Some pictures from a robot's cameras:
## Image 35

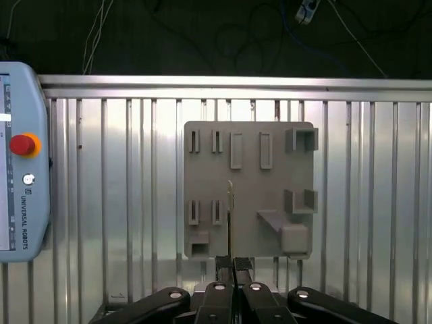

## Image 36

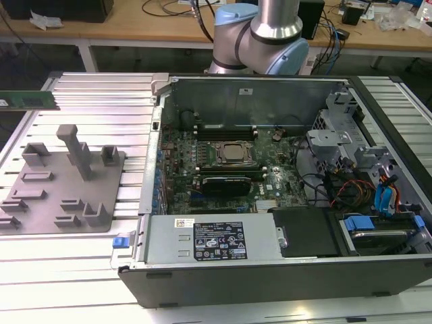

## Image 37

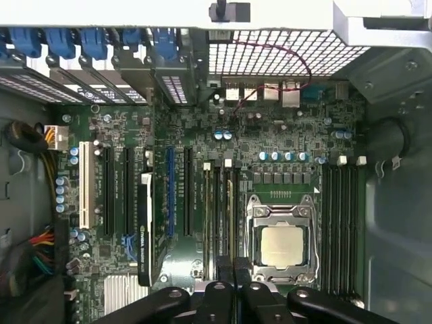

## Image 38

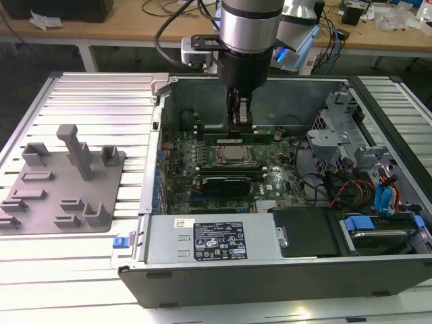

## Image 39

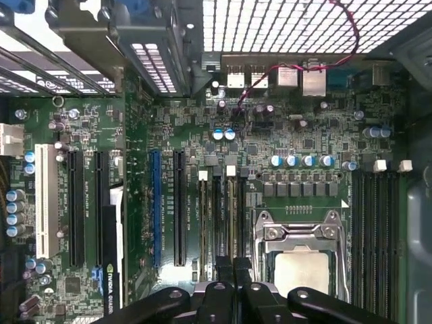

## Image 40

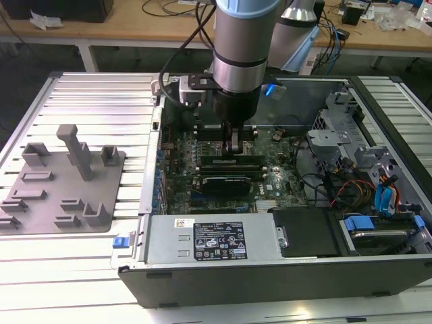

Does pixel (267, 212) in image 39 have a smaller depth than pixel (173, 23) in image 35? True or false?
true
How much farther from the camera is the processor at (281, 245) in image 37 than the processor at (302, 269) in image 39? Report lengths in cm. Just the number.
6.3
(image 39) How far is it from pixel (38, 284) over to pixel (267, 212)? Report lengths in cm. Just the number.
19.3
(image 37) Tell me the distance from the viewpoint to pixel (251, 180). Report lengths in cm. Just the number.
27.8
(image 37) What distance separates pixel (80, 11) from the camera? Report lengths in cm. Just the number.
12.3
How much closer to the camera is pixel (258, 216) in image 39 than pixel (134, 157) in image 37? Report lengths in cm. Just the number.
5.8
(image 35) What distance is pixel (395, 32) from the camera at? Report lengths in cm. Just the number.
128.2
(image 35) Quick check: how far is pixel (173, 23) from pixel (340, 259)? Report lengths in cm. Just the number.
119.4
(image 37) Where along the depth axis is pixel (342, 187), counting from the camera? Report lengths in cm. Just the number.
27.8
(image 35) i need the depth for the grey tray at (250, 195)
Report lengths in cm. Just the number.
42.7
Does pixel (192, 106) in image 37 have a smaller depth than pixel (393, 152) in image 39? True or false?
false
